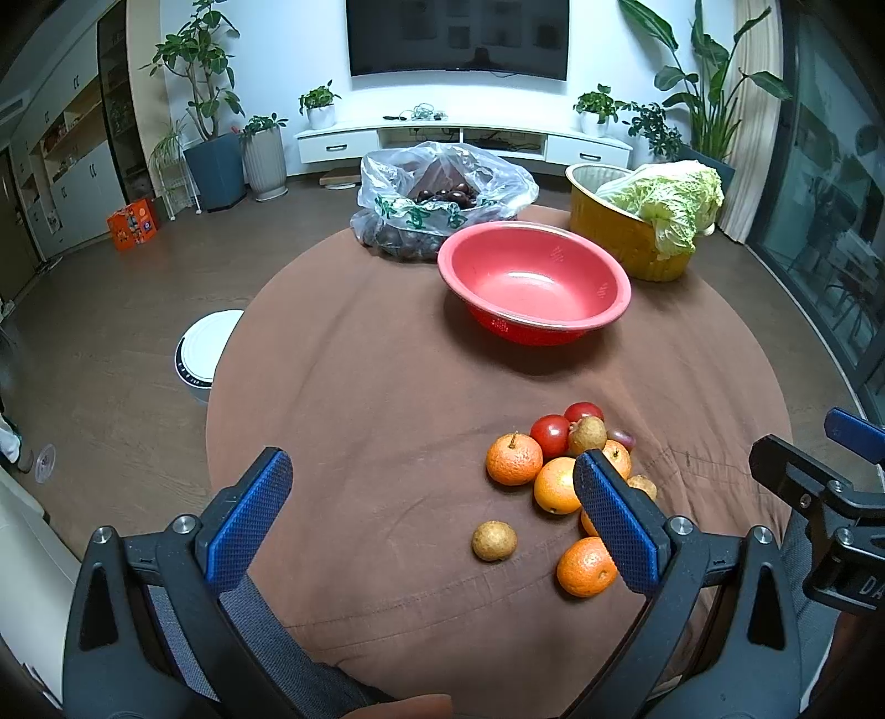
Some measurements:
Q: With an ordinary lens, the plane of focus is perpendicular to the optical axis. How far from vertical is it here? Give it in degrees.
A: Roughly 47°.
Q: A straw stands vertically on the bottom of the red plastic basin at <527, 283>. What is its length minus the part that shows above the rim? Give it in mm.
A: Roughly 55 mm.
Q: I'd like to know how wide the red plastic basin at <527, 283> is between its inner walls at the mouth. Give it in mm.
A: Roughly 181 mm.
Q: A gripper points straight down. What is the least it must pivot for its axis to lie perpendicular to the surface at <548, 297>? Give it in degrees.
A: Roughly 1°.
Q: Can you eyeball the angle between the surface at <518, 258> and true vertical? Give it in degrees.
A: Roughly 34°.
